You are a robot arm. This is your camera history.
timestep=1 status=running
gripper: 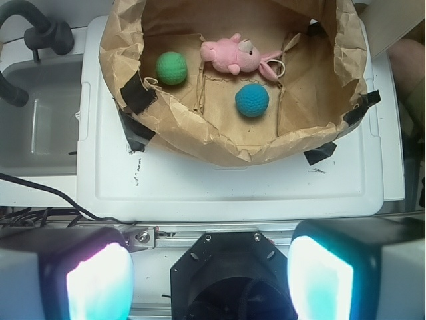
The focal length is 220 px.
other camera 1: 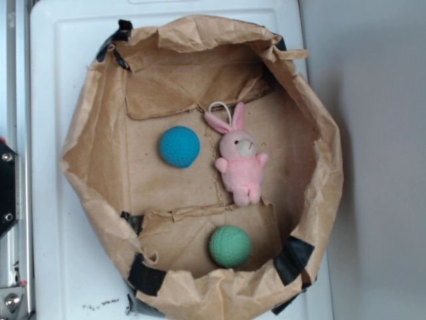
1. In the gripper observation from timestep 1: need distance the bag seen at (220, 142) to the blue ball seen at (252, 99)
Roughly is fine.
5 inches
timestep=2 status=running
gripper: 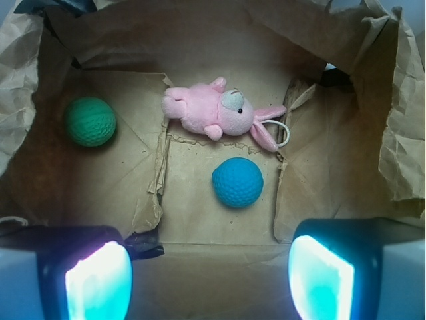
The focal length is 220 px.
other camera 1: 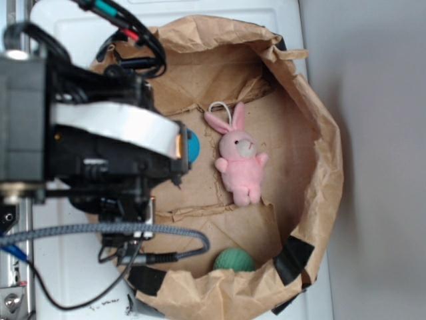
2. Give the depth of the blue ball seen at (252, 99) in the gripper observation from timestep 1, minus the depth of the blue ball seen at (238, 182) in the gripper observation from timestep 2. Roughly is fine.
4 inches
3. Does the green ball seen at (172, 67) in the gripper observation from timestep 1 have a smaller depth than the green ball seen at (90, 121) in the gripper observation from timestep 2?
no
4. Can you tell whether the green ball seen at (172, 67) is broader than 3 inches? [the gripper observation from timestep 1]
no
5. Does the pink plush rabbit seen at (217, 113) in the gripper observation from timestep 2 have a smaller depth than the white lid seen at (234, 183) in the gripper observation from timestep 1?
yes
